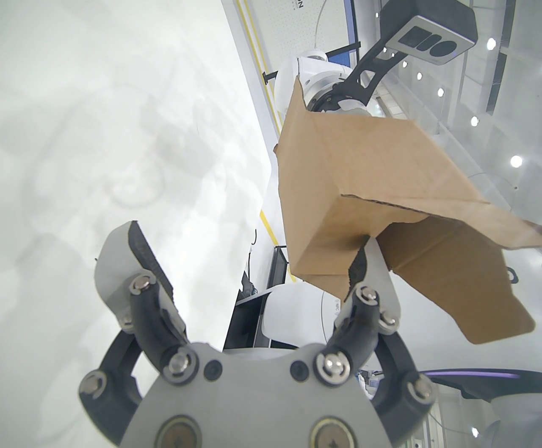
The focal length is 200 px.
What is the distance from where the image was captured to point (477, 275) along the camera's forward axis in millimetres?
99

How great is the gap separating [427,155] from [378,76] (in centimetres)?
14.9

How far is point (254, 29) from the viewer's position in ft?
7.453

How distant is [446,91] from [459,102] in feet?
1.445

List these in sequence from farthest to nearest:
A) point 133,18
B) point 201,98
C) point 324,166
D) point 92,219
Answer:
point 201,98 → point 133,18 → point 92,219 → point 324,166

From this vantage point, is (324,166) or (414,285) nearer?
(324,166)

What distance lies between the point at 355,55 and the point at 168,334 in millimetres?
3263

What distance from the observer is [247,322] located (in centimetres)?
76.8

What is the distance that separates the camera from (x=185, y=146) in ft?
1.049

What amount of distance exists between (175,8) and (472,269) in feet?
1.642

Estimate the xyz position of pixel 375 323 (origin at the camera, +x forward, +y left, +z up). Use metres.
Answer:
(0.073, -0.043, -0.035)

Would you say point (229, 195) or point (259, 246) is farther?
point (259, 246)

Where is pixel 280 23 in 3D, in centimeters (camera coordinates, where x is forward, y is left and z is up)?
(217.1, -25.0, 231.0)

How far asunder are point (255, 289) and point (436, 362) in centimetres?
78.4

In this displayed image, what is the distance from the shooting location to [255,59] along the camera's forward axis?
242.4 cm

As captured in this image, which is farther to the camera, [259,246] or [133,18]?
[259,246]

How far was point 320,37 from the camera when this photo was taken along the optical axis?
2.196 meters

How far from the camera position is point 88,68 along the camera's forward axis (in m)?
0.185

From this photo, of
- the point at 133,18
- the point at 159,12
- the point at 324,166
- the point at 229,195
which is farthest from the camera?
the point at 229,195

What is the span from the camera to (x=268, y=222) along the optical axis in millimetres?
2336

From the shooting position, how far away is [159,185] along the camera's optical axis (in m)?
0.266

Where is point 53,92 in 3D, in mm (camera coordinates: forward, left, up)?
(157, 177, 116)

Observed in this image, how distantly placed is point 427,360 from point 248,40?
3.134 m
